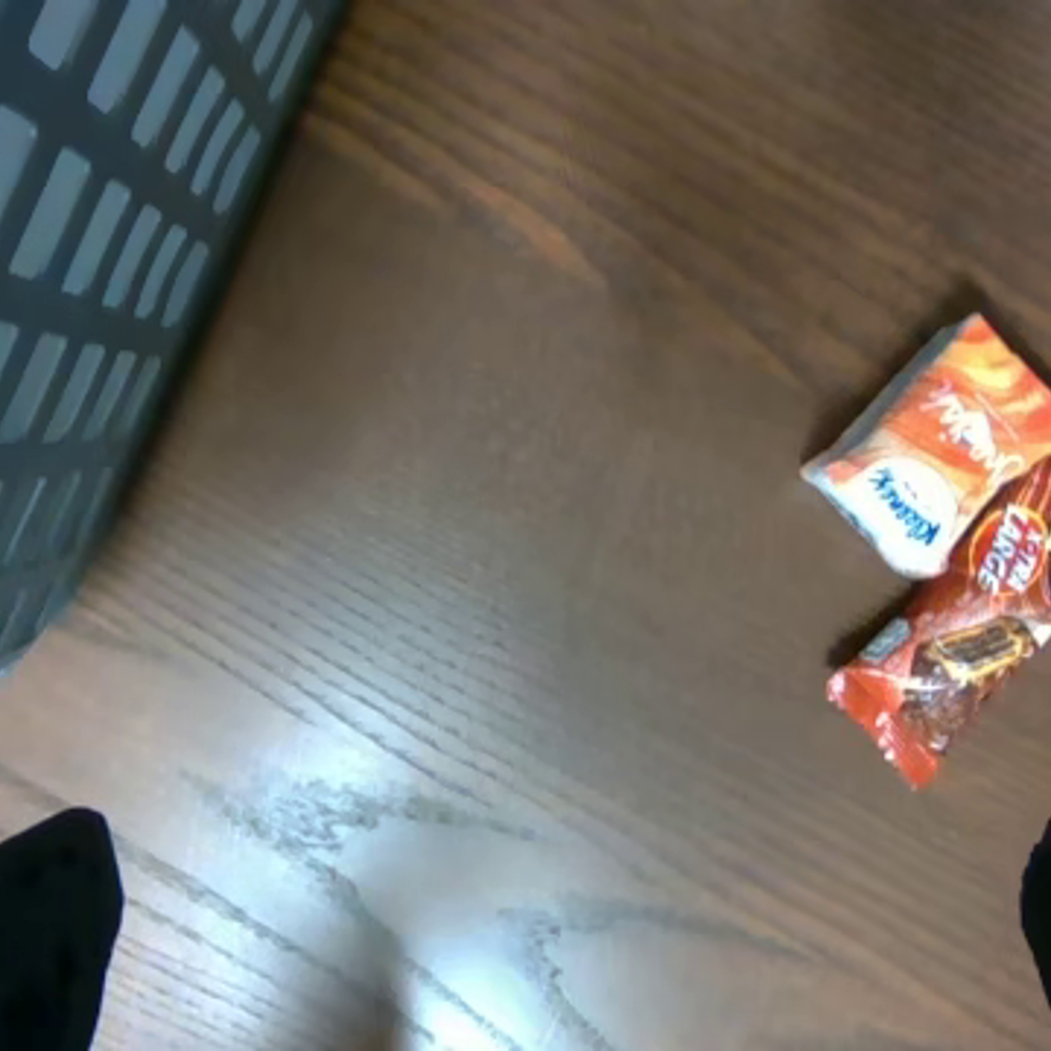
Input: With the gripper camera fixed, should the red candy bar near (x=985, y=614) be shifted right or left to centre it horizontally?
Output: Left.
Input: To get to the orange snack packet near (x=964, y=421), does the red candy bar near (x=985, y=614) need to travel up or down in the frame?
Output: Up.
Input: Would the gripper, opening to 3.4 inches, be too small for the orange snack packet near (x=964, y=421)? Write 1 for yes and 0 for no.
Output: 0
